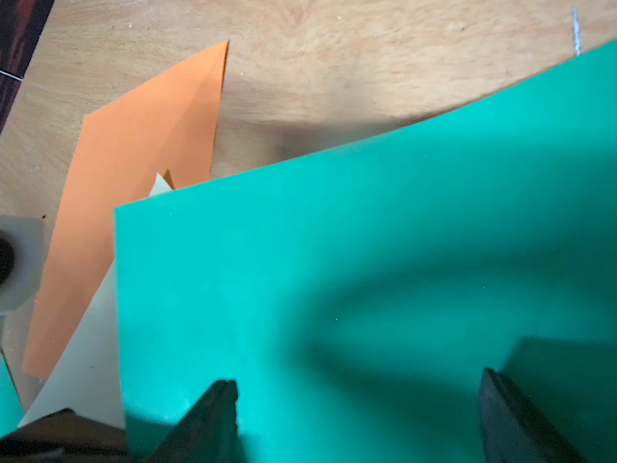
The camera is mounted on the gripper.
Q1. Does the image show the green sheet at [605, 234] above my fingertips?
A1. Yes

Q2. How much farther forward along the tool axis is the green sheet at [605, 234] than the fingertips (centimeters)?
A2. Approximately 1.2 centimeters

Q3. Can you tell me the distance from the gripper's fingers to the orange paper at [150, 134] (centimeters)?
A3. Approximately 21.5 centimeters

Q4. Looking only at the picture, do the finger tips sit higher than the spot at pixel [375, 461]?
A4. Yes

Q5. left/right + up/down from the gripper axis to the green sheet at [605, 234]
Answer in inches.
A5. 2.4 inches to the right, 1.6 inches up

